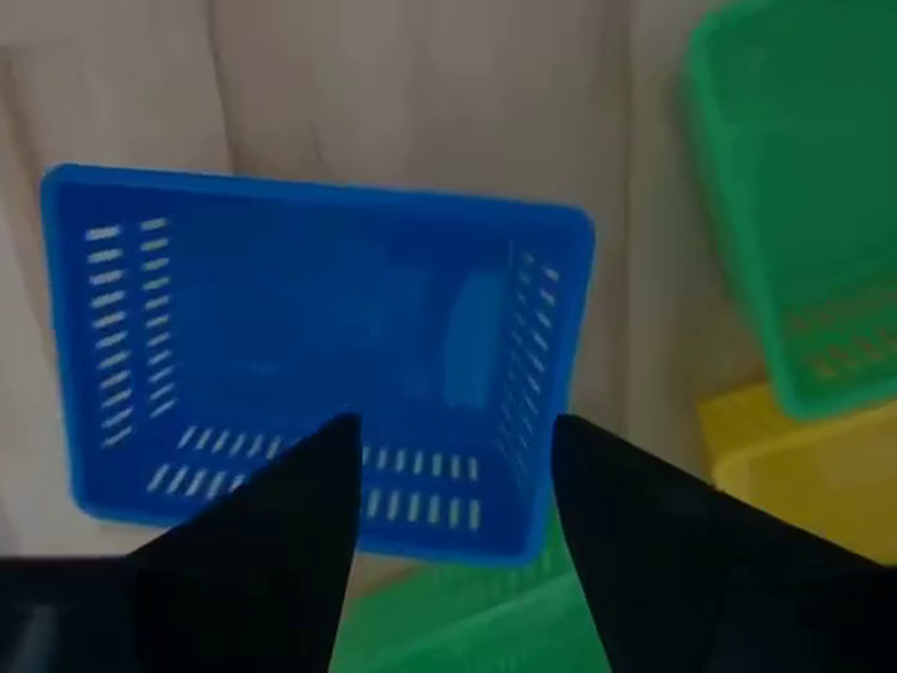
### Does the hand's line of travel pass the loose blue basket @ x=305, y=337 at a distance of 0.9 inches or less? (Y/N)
N

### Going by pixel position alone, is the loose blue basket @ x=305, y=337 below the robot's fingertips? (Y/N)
N

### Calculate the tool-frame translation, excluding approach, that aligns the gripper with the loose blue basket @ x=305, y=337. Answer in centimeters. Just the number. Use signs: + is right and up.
[-5.0, -2.1]

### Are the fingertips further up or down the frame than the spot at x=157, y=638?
up

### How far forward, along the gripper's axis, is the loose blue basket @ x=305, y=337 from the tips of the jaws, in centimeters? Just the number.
11.7

